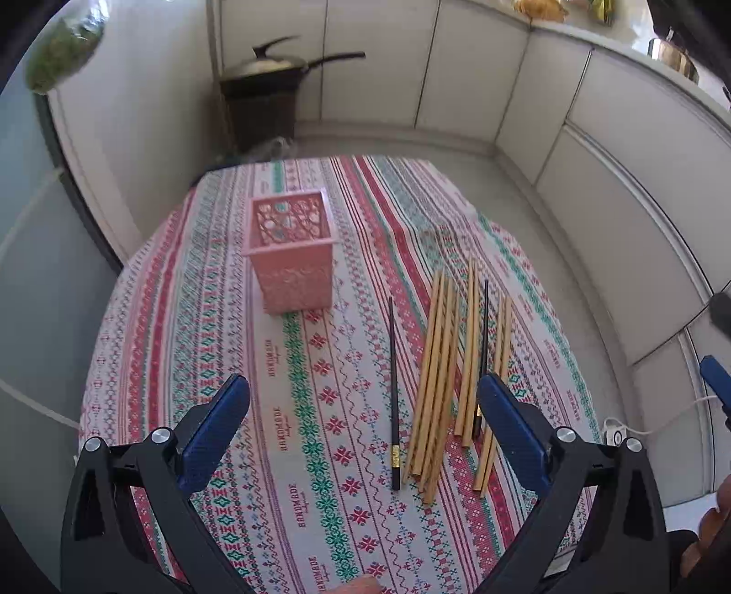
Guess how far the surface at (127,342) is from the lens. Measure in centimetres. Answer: 26 cm
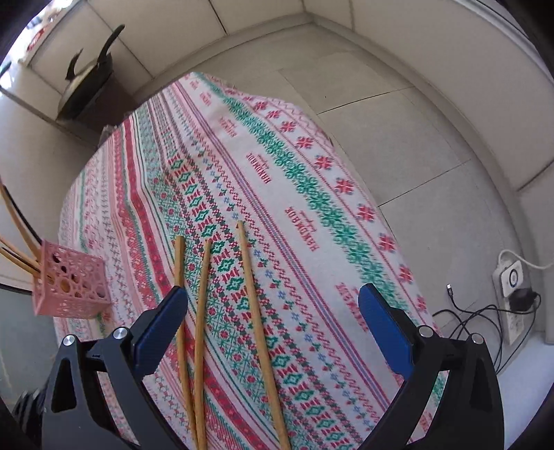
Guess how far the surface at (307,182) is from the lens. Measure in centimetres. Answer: 17 cm
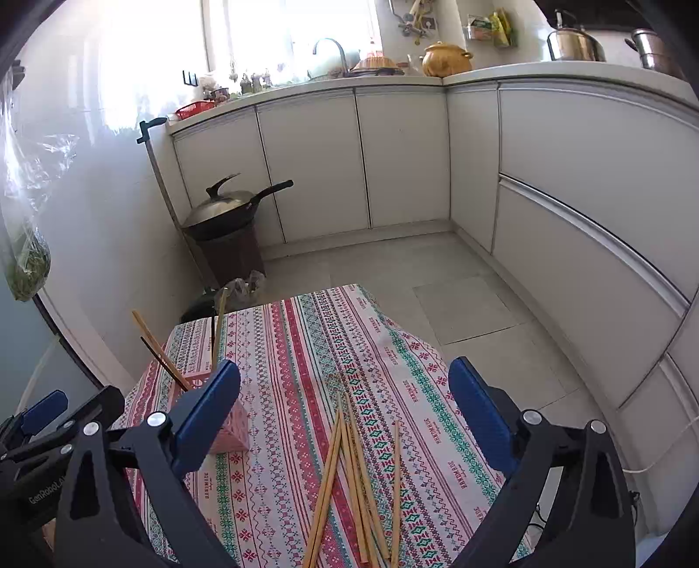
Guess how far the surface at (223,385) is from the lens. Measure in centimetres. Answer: 9 cm
